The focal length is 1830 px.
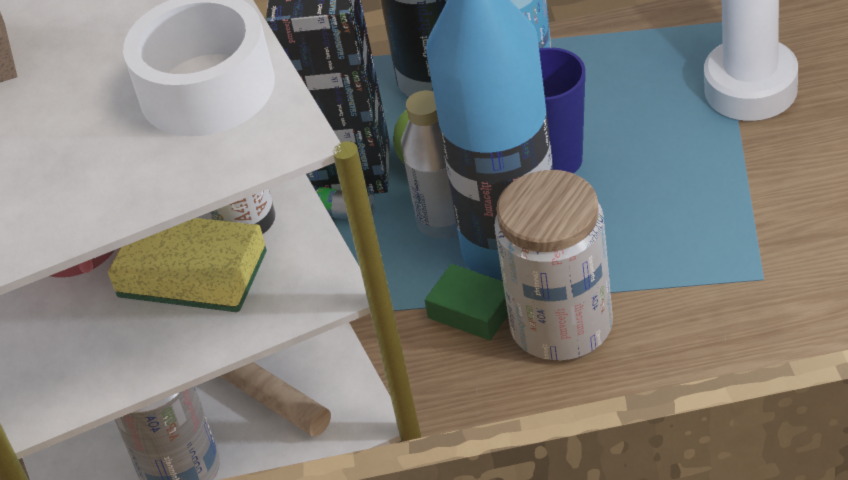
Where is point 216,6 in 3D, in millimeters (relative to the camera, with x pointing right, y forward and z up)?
(-147, 1296, 165)

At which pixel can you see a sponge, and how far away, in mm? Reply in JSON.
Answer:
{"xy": [191, 265], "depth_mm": 1366}

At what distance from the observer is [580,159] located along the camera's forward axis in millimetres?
1651

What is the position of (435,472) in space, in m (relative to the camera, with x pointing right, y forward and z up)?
(0.006, 1.024, -0.130)

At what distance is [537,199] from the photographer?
143.1 cm

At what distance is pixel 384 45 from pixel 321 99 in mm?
1425

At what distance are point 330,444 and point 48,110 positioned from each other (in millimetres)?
358

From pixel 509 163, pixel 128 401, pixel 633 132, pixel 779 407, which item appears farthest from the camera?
pixel 633 132

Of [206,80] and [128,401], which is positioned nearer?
[206,80]

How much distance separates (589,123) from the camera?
1.695 meters

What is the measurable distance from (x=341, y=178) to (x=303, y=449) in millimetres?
304

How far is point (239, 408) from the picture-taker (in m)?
1.507

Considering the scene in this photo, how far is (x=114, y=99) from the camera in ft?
4.301

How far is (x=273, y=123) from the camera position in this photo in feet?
4.168

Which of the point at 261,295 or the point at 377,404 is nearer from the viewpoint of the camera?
the point at 261,295

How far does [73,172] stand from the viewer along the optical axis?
1263 millimetres

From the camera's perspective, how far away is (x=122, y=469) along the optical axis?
1480mm

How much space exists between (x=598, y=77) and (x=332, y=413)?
454mm
